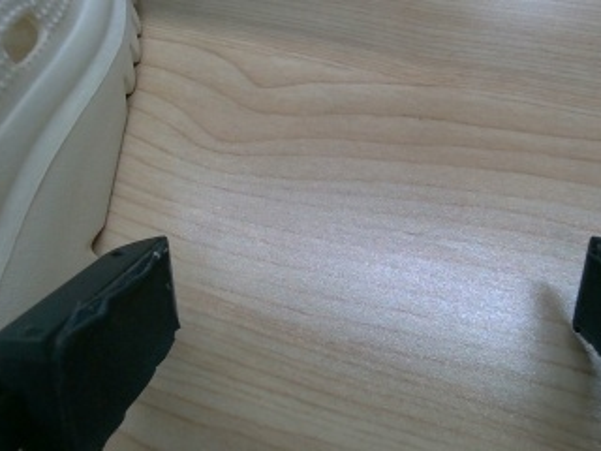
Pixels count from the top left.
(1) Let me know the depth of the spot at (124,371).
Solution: 7cm
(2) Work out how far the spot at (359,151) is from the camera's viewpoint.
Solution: 13cm
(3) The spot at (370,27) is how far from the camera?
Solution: 15cm
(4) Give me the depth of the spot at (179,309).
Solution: 12cm
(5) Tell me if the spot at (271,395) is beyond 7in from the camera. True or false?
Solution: False
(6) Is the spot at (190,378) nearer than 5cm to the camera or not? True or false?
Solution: False
